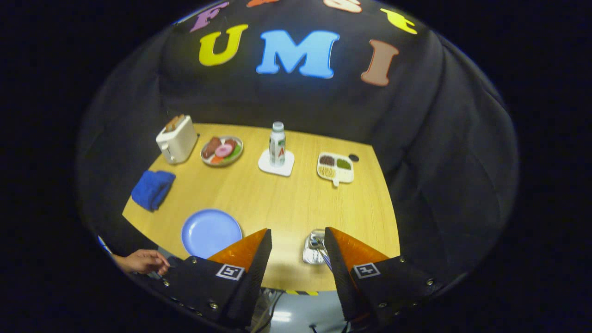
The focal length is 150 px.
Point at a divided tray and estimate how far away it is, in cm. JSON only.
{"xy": [336, 167], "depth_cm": 60.7}
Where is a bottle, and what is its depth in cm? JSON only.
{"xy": [277, 144], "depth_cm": 49.7}
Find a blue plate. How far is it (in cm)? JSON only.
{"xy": [211, 232], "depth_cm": 36.7}
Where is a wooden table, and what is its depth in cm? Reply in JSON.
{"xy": [277, 203], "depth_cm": 48.6}
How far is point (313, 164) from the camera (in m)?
0.64
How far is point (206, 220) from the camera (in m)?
0.39
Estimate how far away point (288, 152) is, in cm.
65.8
